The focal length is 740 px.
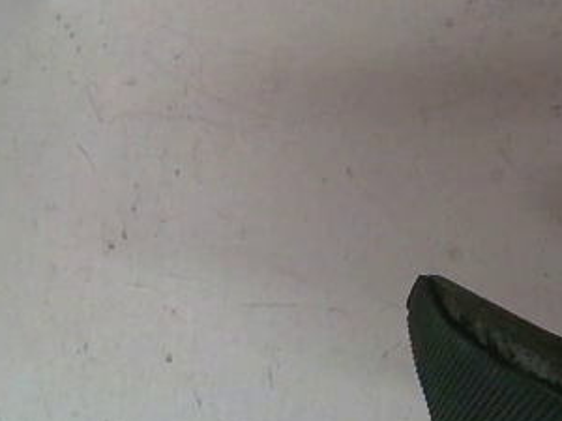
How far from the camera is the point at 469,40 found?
21.5 cm

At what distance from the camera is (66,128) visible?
0.876 feet

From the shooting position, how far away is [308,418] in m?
0.216

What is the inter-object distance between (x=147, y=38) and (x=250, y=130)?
5.6 centimetres

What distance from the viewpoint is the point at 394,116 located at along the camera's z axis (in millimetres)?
220

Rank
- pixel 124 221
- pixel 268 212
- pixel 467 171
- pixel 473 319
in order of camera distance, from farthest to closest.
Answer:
pixel 124 221
pixel 268 212
pixel 467 171
pixel 473 319

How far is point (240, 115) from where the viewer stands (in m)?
0.239

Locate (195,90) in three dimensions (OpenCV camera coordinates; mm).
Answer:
(-29, -40, 248)

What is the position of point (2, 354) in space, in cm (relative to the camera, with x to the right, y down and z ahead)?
(-10.2, 5.3, 26.3)

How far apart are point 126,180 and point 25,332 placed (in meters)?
0.068

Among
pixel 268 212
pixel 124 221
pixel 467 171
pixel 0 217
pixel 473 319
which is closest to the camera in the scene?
pixel 473 319

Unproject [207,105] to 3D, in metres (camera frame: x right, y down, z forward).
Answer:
(-0.025, -0.035, 0.245)

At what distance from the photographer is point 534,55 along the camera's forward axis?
8.15 inches

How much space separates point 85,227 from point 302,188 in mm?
82

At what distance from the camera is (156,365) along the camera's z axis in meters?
0.238

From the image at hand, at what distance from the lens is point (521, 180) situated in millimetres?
203

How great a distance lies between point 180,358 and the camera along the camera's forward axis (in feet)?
0.770

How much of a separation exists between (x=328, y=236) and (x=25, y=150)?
0.414ft

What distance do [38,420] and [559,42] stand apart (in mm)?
203

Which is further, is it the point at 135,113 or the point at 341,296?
the point at 135,113

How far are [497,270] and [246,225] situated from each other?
0.244ft

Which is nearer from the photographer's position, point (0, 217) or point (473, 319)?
point (473, 319)

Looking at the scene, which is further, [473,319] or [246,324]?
[246,324]
